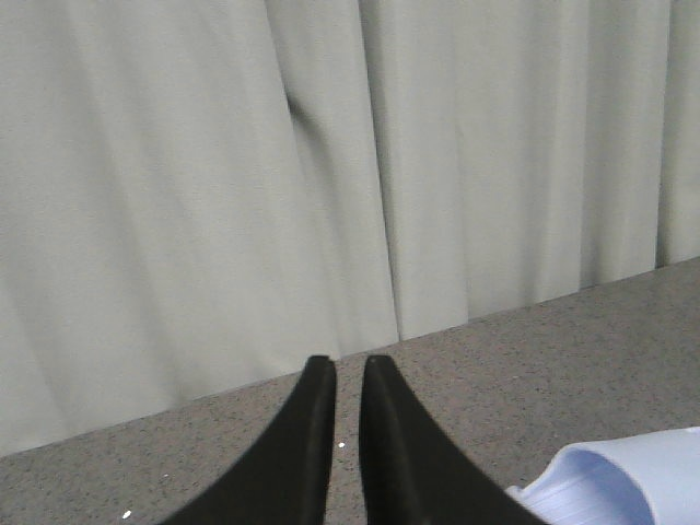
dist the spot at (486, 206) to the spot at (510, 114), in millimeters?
About 106 mm.
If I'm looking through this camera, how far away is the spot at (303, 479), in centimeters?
About 6.9 cm.
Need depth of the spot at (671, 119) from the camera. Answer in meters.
About 0.683 m.
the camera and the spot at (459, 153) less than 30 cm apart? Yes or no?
No.
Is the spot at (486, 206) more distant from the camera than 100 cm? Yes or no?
No.
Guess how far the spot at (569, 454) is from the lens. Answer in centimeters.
About 37.4 cm.
